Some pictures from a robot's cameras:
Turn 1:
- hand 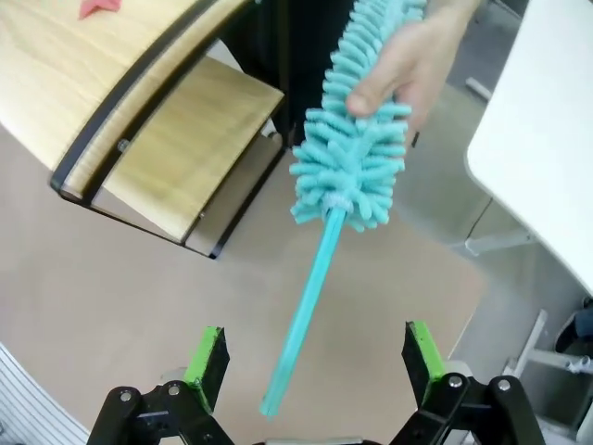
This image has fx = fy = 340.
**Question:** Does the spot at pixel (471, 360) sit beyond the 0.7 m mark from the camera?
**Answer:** yes

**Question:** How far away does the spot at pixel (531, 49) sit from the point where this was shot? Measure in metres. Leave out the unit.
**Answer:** 0.59

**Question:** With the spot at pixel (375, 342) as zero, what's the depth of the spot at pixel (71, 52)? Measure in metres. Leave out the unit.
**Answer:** -0.31

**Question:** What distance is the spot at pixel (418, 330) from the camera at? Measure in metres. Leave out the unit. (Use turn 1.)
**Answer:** 0.12

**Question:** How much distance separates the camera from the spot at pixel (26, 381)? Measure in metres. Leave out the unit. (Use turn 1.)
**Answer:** 0.56

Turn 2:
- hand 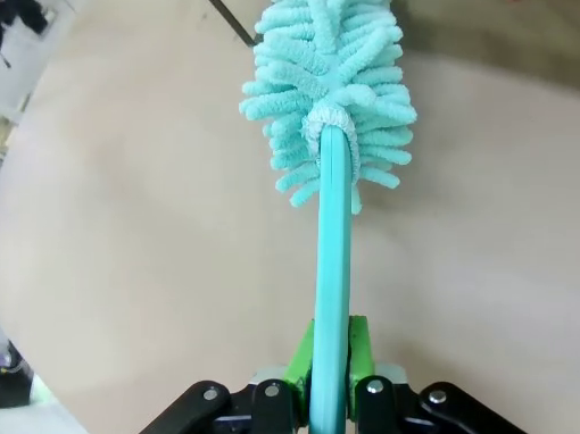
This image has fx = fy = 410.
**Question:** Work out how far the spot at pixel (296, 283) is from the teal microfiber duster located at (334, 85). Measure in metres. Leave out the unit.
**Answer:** 0.16

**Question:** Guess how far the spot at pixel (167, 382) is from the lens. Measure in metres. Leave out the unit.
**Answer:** 0.30

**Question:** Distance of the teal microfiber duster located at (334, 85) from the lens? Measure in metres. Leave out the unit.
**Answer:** 0.15

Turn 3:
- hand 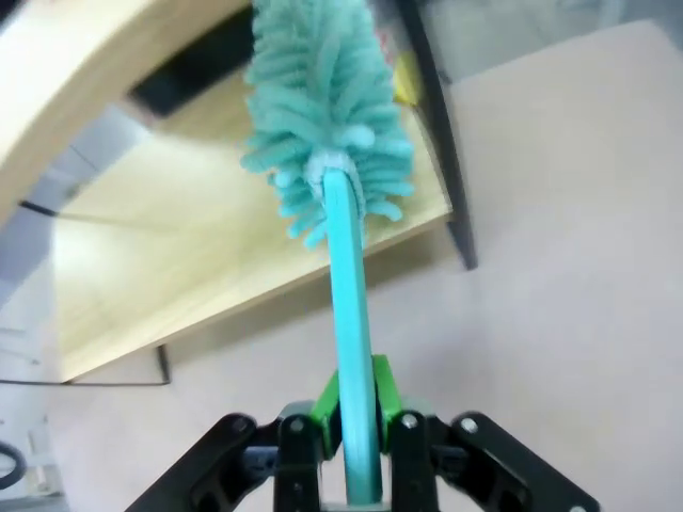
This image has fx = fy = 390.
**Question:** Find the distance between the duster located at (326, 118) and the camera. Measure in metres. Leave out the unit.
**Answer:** 0.15

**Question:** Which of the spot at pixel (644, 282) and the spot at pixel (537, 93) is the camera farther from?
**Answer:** spot at pixel (537, 93)

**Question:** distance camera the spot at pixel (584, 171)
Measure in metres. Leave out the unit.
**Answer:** 0.33

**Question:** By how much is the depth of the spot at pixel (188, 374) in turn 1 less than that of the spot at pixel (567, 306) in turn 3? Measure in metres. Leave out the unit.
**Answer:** 0.21

